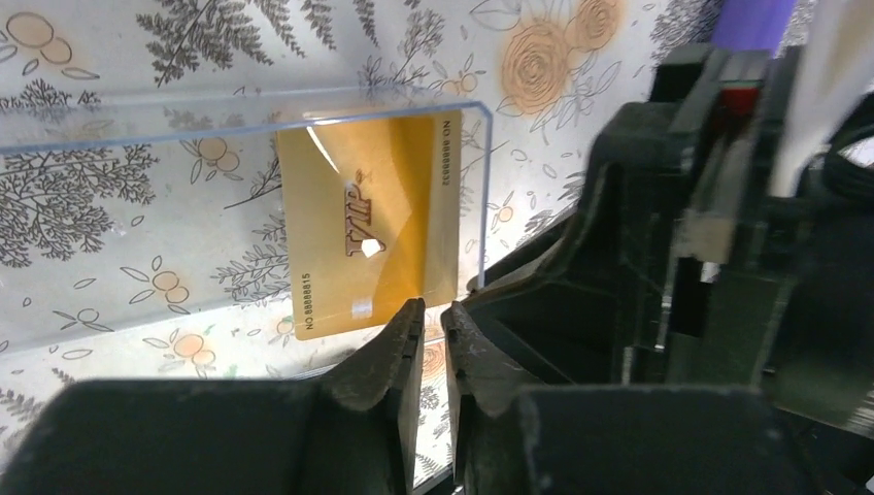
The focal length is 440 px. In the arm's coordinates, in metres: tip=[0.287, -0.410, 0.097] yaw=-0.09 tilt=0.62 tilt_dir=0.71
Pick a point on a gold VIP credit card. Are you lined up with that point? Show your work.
Gold VIP credit card: at (371, 170)
Where the gripper would land if lowered vertically: (394, 265)
Gap right in the picture ≈ -0.008 m
Gap up in the picture ≈ 0.039 m
Picture right, in the arm's axes = (cos(yaw), sin(yaw)) = (cos(-0.09), sin(-0.09)) = (0.996, -0.090)
Picture up, in the arm's axes = (-sin(yaw), cos(yaw)) = (0.090, 0.996)
Move = gap right × picture right + gap up × picture up = -0.008 × (0.996, -0.090) + 0.039 × (0.090, 0.996) = (-0.004, 0.040) m
Goal = tip + move = (0.287, -0.410) + (-0.004, 0.040) = (0.283, -0.370) m
Length of the move = √((-0.004)² + 0.040²) = 0.040 m
Lined up (within 0.02 m)? 0.040 ≥ 0.02, so no
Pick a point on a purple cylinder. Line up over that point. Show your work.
Purple cylinder: at (753, 20)
Where the gripper would land if lowered vertically: (394, 265)
Gap right in the picture ≈ 0.211 m
Gap up in the picture ≈ 0.093 m
Picture right, in the arm's axes = (cos(yaw), sin(yaw)) = (cos(-0.09), sin(-0.09)) = (0.996, -0.090)
Picture up, in the arm's axes = (-sin(yaw), cos(yaw)) = (0.090, 0.996)
Move = gap right × picture right + gap up × picture up = 0.211 × (0.996, -0.090) + 0.093 × (0.090, 0.996) = (0.219, 0.074) m
Goal = tip + move = (0.287, -0.410) + (0.219, 0.074) = (0.506, -0.336) m
Length of the move = √(0.219² + 0.074²) = 0.231 m
Lined up before moving (within 0.02 m)? 0.231 ≥ 0.02, so no
